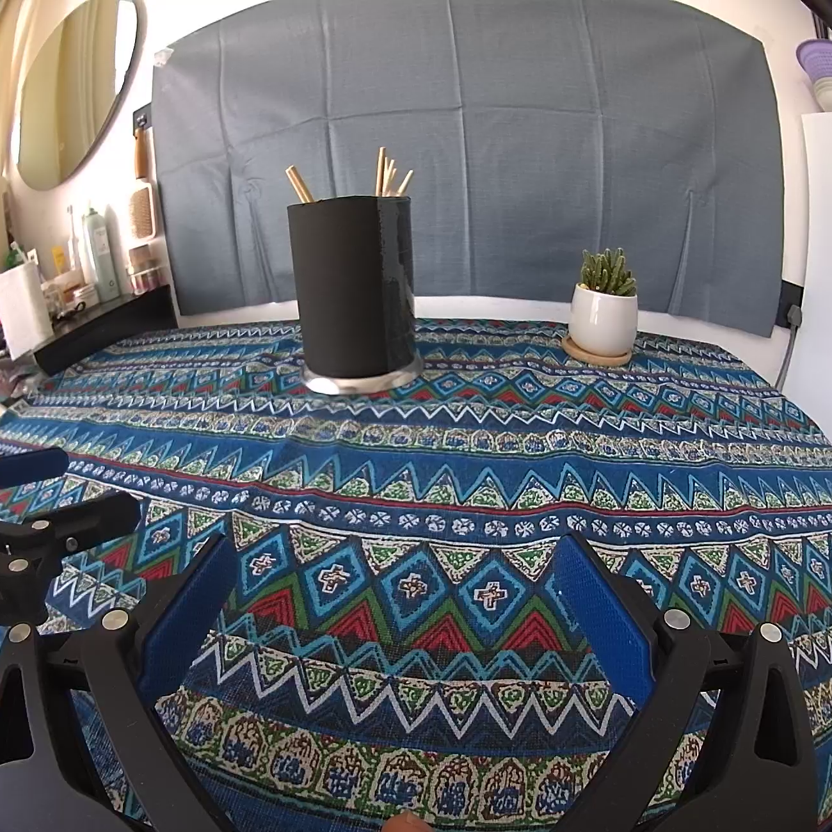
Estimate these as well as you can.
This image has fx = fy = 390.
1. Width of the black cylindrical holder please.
It measures about 9.8 cm.
